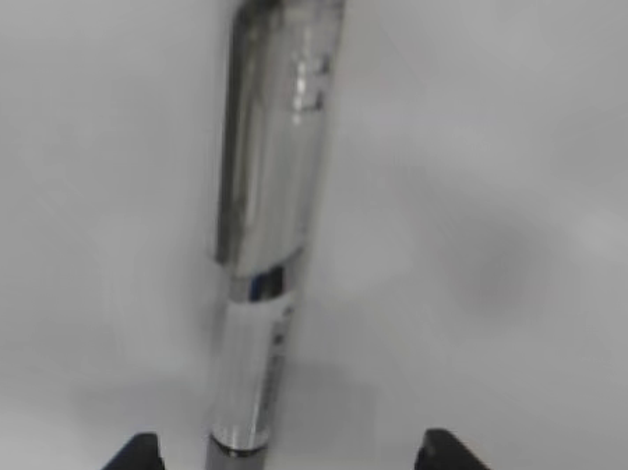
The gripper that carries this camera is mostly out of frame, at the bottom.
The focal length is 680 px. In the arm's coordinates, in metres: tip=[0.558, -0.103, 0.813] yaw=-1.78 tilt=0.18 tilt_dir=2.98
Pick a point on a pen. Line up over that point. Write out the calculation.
Pen: pixel (256, 320)
Spot straight below the gripper: (284, 391)
Gap right in the picture ≈ -0.005 m
Gap up in the picture ≈ 0.016 m
Picture right, in the arm's axes = (cos(yaw), sin(yaw)) = (cos(-1.78), sin(-1.78)) = (-0.208, -0.978)
Picture up, in the arm's axes = (-sin(yaw), cos(yaw)) = (0.978, -0.208)
Move = gap right × picture right + gap up × picture up = -0.005 × (-0.208, -0.978) + 0.016 × (0.978, -0.208) = (0.017, 0.002) m
Target = tip + move = (0.558, -0.103) + (0.017, 0.002) = (0.575, -0.101) m
Length of the move = √(0.017² + 0.002²) = 0.017 m
Lined up already (within 0.02 m)? 0.017 < 0.02, so yes
